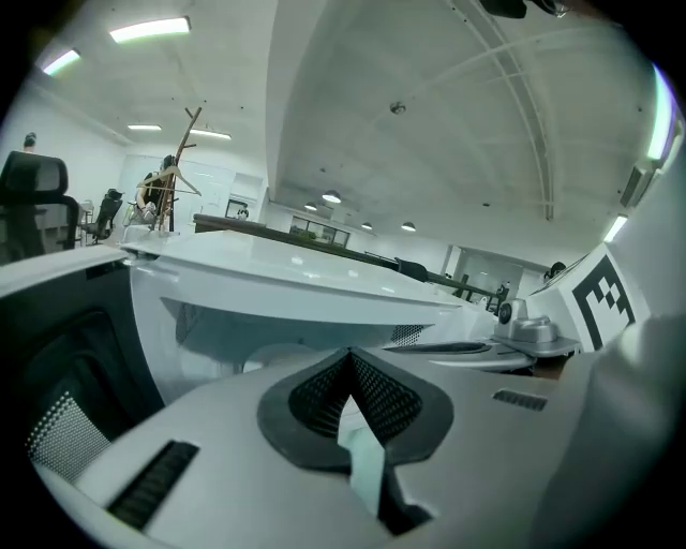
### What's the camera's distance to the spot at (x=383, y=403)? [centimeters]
7.1 centimeters

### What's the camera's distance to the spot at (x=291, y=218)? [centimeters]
548.4 centimeters

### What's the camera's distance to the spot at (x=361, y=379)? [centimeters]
8.9 centimeters

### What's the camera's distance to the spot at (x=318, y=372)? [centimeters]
7.5 centimeters

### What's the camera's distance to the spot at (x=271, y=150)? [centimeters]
205.7 centimeters

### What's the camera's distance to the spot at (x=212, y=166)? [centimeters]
318.3 centimeters

